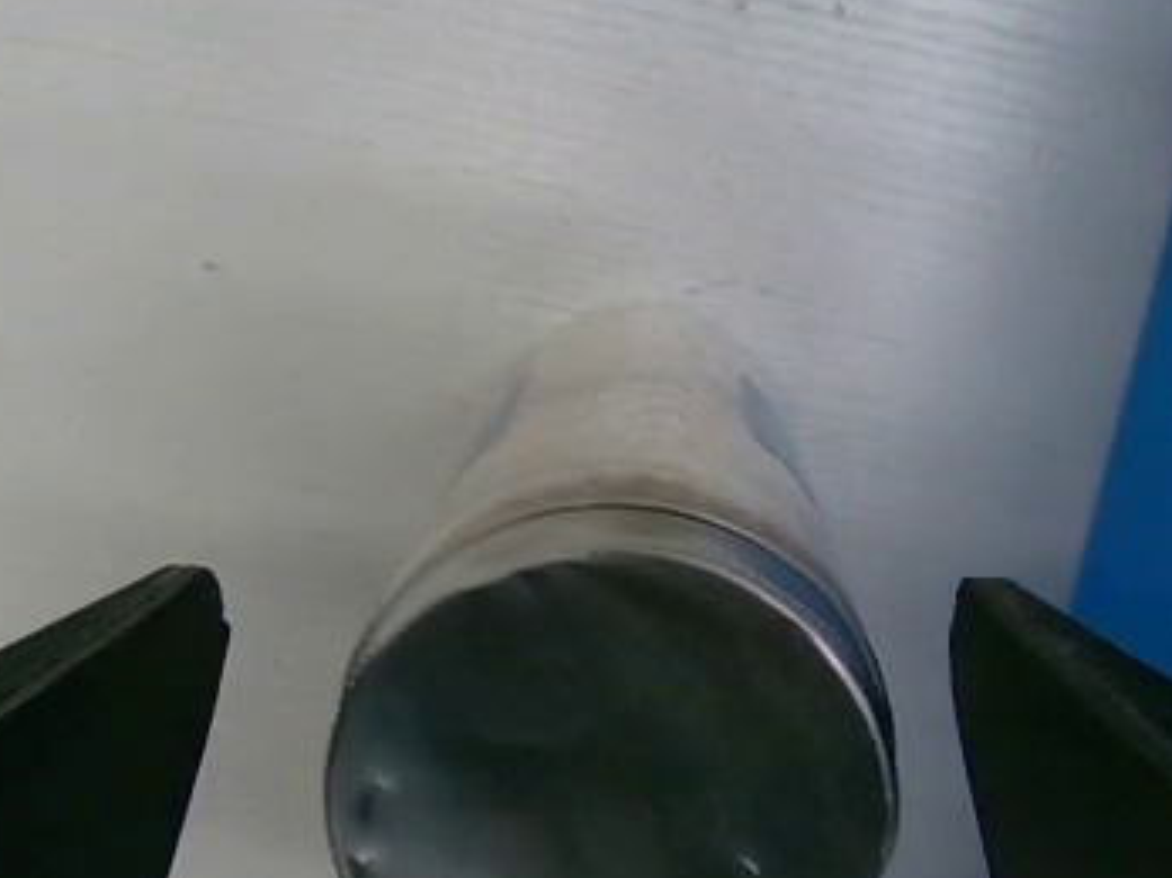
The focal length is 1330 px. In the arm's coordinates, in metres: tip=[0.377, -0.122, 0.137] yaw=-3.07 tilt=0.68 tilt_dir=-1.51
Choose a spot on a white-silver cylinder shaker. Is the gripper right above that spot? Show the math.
White-silver cylinder shaker: at (613, 849)
Going straight down, the gripper lands at: (578, 604)
Offset right in the picture ≈ 0.005 m
Offset up in the picture ≈ -0.017 m
Picture right, in the arm's axes = (cos(yaw), sin(yaw)) = (cos(-3.07), sin(-3.07)) = (-0.997, -0.072)
Picture up, in the arm's axes = (-sin(yaw), cos(yaw)) = (0.072, -0.997)
Move = offset right × picture right + offset up × picture up = 0.005 × (-0.997, -0.072) + (-0.017) × (0.072, -0.997) = (-0.006, 0.017) m
Target = tip + move = (0.377, -0.122) + (-0.006, 0.017) = (0.371, -0.105) m
Distance to move = √((-0.006)² + 0.017²) = 0.018 m
Lined up (within 0.02 m)? 0.018 < 0.02, so yes
